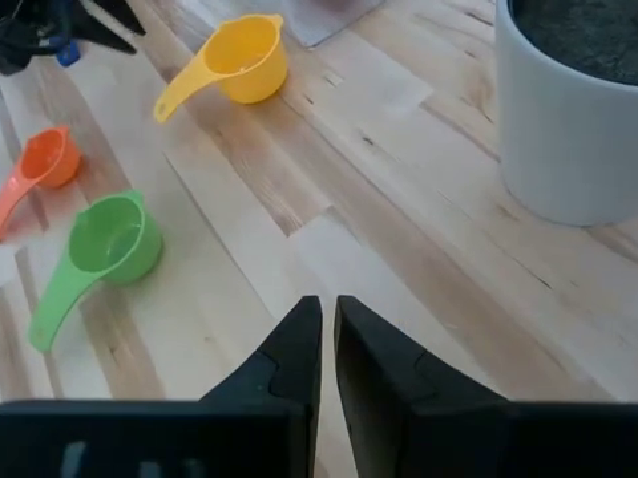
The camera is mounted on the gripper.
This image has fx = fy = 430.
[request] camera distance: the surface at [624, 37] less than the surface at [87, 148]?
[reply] yes
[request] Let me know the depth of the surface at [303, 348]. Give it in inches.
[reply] 3.0 in
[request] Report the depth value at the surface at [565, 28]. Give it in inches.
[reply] 8.7 in
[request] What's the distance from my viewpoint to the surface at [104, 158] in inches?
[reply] 17.1 in
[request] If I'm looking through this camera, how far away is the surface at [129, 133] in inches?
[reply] 17.4 in
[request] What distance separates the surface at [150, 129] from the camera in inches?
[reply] 17.2 in
